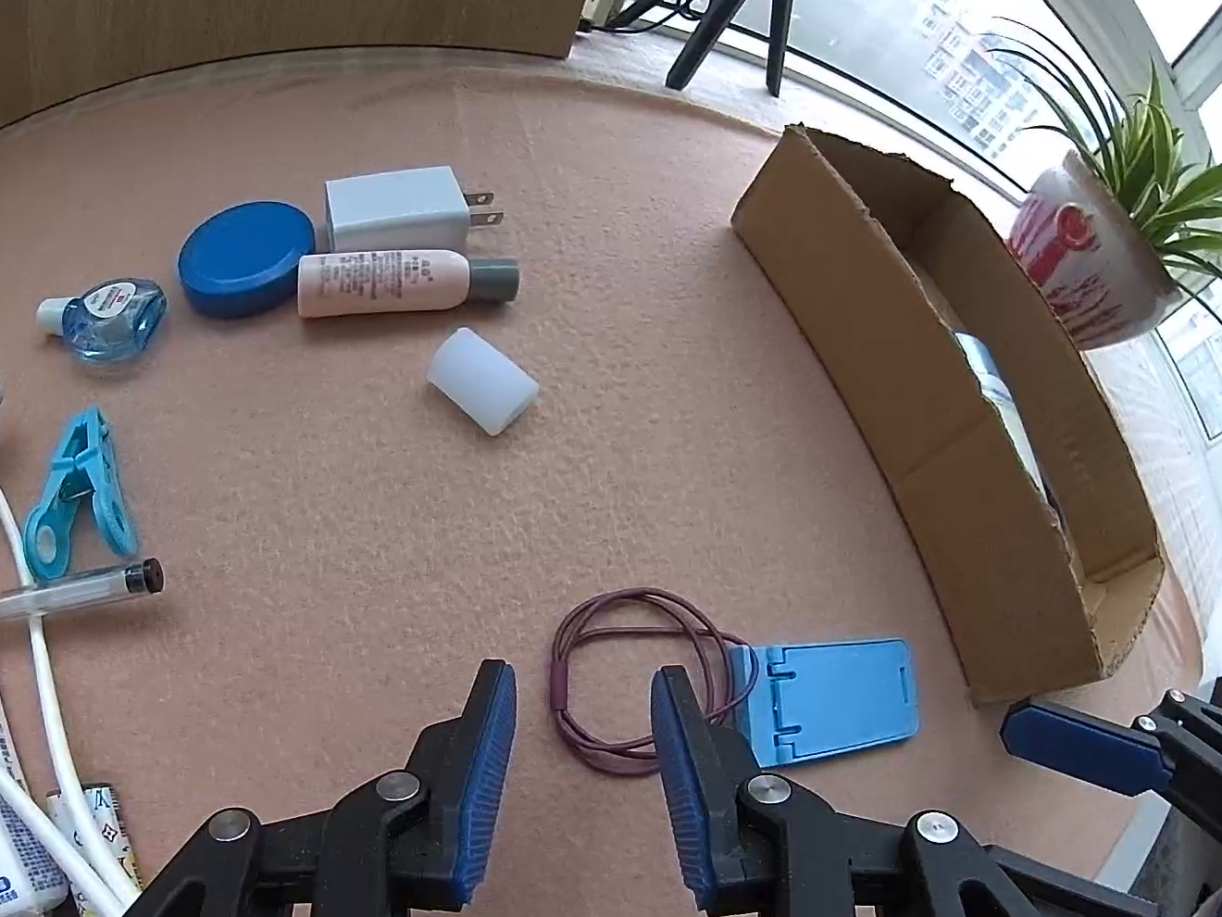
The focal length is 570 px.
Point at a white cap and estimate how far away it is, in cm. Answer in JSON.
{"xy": [474, 374], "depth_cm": 15.5}
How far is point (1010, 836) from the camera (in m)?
0.164
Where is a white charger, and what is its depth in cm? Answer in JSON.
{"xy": [412, 207], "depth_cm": 15.9}
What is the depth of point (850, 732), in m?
0.156
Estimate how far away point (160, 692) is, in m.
0.109
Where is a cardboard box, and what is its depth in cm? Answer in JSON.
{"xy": [875, 253], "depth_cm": 17.4}
